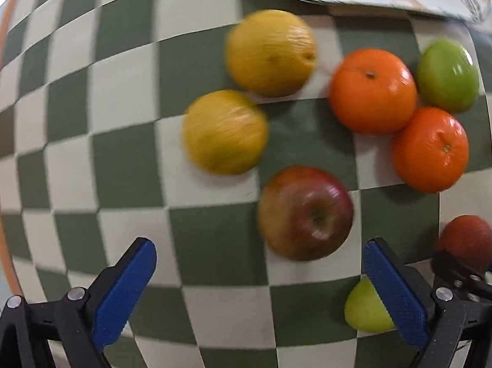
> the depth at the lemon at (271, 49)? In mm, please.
The camera is 146 mm from the lemon at (271, 49).
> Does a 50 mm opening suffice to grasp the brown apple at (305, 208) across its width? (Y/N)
N
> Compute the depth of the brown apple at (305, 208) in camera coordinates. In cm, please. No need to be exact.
Looks like 15 cm.
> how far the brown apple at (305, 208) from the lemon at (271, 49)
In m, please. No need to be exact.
approx 0.10 m
